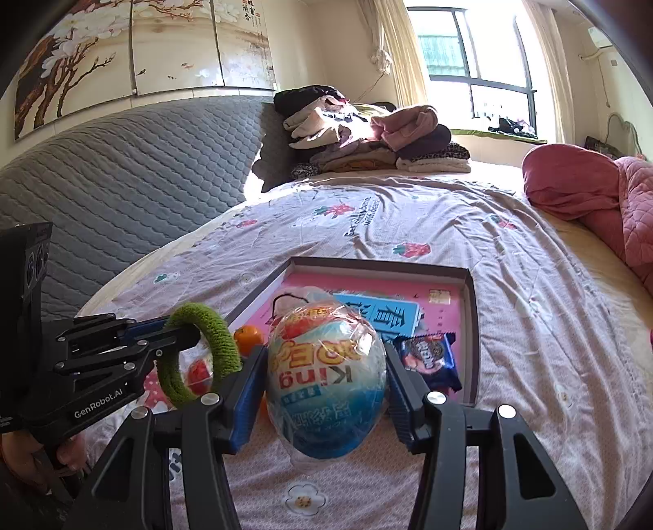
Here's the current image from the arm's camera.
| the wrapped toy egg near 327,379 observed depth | 3.3 inches. |
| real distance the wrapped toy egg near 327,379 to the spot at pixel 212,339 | 3.8 inches. |
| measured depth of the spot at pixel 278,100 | 47.8 inches. |
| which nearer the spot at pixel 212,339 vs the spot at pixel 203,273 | The spot at pixel 212,339. |
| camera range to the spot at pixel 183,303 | 15.7 inches. |
